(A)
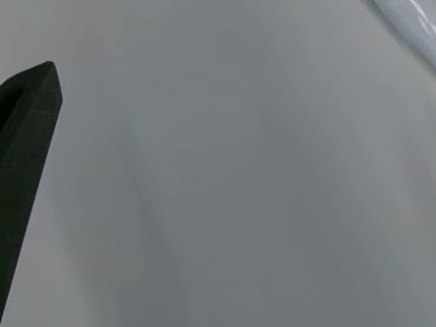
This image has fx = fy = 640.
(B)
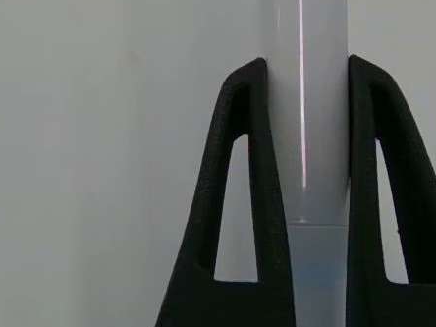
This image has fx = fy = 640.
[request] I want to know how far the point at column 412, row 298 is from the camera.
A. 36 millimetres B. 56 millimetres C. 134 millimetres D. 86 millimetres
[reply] D. 86 millimetres
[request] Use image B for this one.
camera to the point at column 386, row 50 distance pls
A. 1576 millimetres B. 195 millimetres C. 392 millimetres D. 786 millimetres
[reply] B. 195 millimetres
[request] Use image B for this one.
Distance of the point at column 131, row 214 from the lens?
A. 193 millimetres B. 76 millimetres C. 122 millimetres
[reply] A. 193 millimetres
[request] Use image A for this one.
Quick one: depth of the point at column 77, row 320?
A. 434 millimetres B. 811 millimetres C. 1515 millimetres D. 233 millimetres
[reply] D. 233 millimetres
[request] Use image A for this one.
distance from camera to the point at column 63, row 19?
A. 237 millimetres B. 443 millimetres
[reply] A. 237 millimetres
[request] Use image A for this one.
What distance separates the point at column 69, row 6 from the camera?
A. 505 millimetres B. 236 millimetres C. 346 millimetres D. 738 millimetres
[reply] B. 236 millimetres
